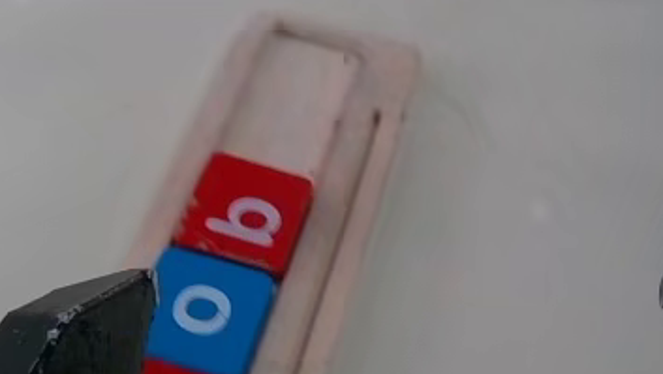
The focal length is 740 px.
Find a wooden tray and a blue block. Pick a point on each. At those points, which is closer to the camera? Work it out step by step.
Wooden tray: pixel (308, 100), depth ~ 23.6 cm
Blue block: pixel (216, 301), depth ~ 18.9 cm
Compare the depths: 18.9 < 23.6
Closer to the camera: blue block
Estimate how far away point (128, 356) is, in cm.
9.1
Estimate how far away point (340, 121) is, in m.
0.23
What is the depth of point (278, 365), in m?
0.19
